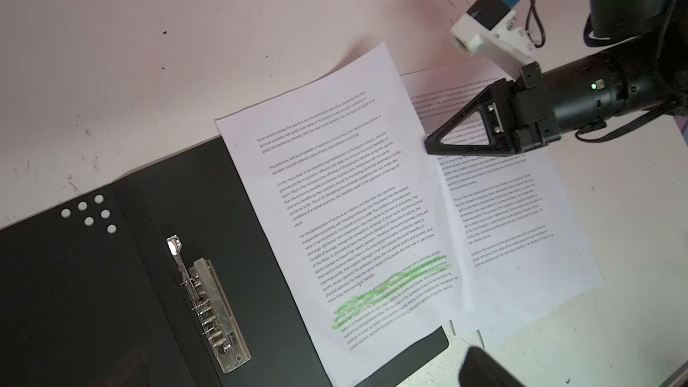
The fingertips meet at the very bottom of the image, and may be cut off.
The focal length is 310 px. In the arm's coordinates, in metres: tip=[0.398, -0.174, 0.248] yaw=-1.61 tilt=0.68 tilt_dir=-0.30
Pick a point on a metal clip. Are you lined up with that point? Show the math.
Metal clip: pixel (202, 285)
Where the gripper would land, going straight down: (249, 292)
Gap right in the picture ≈ -0.045 m
Gap up in the picture ≈ 0.007 m
Picture right, in the arm's axes = (cos(yaw), sin(yaw)) = (cos(-1.61), sin(-1.61)) = (-0.039, -0.999)
Picture up, in the arm's axes = (-sin(yaw), cos(yaw)) = (0.999, -0.039)
Move = gap right · picture right + gap up · picture up = -0.045 · (-0.039, -0.999) + 0.007 · (0.999, -0.039) = (0.009, 0.045) m
Target = tip + move = (0.398, -0.174) + (0.009, 0.045) = (0.407, -0.129) m
Distance to move = √(0.009² + 0.045²) = 0.046 m
Lined up (within 0.02 m)? 0.046 ≥ 0.02, so no
